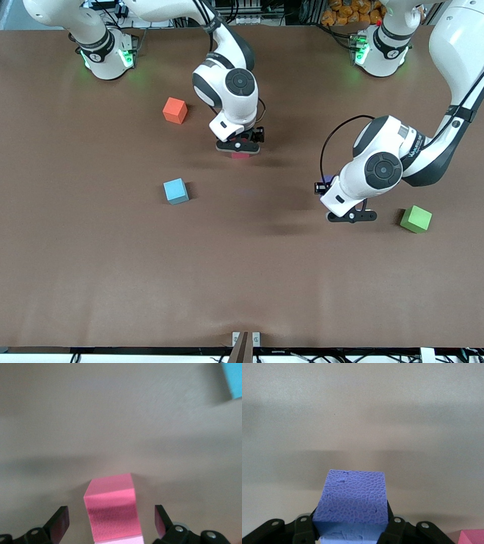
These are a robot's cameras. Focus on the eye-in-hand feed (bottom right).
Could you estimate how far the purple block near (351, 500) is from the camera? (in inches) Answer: 4.9
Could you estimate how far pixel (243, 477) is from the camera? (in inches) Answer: 11.0
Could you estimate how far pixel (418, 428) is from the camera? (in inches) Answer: 10.0
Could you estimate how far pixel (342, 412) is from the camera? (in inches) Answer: 9.5
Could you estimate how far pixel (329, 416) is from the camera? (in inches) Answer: 9.6
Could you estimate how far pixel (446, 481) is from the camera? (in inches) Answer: 11.4
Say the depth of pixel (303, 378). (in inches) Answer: 8.8
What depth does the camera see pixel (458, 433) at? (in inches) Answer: 10.2
